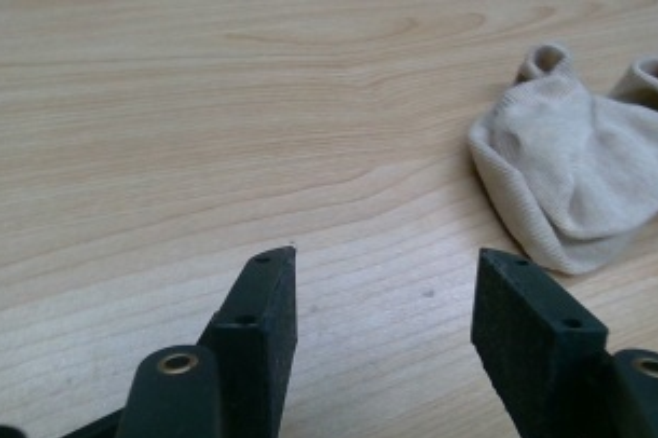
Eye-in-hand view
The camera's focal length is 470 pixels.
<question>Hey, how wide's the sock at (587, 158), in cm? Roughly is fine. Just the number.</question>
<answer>7</answer>
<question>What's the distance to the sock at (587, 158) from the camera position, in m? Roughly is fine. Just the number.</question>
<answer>0.17</answer>
